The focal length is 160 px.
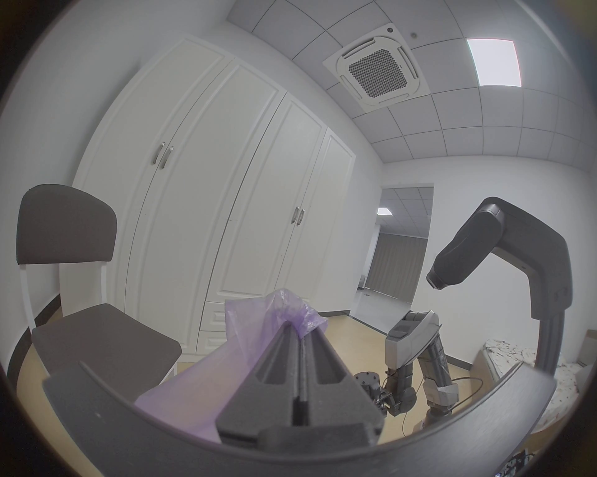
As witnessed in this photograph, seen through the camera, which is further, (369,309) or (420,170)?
(369,309)

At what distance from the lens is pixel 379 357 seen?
133.7 centimetres

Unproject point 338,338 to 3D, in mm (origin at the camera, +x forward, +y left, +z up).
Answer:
(1651, -462, -1140)

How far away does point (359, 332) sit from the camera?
6.373 feet

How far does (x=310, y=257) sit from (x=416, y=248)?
5464 millimetres

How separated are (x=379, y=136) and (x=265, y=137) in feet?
7.60

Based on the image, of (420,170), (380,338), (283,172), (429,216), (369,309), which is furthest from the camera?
(429,216)

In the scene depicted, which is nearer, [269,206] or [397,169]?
[269,206]

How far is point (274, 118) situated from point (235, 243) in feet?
2.48

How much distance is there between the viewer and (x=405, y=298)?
4552 millimetres

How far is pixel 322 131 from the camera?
1.03 meters

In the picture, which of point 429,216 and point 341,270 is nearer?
point 341,270

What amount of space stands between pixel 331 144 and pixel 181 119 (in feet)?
3.27

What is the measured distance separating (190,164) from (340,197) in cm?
104.2

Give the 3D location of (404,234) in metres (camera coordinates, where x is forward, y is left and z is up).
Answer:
(5.516, -4.092, 0.196)

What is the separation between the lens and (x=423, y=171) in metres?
2.13

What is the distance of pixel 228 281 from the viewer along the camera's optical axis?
2.626 feet

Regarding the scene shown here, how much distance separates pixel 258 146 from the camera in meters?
0.79

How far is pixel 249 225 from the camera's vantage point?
0.83 meters

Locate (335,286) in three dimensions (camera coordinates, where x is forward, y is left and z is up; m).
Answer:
(2.260, -0.536, -0.676)

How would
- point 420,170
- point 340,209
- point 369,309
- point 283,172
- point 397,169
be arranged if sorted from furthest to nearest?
point 369,309
point 397,169
point 420,170
point 340,209
point 283,172

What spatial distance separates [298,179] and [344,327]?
79.61 inches

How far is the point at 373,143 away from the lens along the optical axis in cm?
237.7
